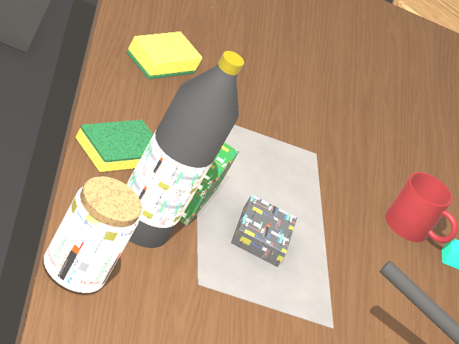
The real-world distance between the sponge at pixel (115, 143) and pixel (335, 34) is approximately 69 cm.
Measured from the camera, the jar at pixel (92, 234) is 231 cm away.
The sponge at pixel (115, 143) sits 261 cm from the camera.
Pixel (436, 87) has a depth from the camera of 319 cm.
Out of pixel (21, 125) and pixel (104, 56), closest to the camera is pixel (104, 56).
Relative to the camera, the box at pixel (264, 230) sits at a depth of 260 cm.
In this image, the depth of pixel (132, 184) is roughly 248 cm.
